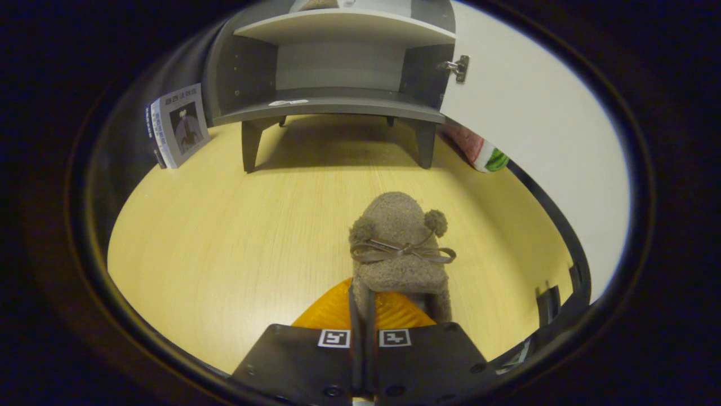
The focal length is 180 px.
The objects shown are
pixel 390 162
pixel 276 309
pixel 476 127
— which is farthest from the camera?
pixel 390 162

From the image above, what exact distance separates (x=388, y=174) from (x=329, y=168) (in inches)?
3.97

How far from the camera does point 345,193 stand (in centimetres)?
26.6

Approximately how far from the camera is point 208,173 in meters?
0.265

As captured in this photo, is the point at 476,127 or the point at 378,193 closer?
the point at 476,127

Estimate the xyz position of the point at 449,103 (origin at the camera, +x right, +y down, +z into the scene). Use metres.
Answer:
(0.127, -0.184, 0.212)

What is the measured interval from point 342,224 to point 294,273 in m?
0.089

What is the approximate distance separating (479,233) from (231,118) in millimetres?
403

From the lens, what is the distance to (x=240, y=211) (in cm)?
21.5

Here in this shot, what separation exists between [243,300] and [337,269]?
0.110m

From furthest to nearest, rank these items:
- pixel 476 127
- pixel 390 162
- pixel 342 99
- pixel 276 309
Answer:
pixel 390 162
pixel 342 99
pixel 476 127
pixel 276 309

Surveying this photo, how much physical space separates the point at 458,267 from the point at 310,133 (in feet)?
1.409

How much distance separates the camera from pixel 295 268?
0.174 metres

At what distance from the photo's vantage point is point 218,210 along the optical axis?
210 millimetres

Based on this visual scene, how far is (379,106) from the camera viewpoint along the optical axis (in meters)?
0.214

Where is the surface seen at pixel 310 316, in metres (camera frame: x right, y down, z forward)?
(-0.032, 0.070, 0.087)

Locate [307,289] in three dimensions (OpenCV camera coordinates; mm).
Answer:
(-57, 89, 160)

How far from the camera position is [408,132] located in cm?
45.7

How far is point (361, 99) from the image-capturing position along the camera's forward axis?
242 mm

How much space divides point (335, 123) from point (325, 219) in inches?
14.39

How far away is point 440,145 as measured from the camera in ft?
1.397

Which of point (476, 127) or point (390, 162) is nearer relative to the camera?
point (476, 127)

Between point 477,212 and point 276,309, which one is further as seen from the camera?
point 477,212
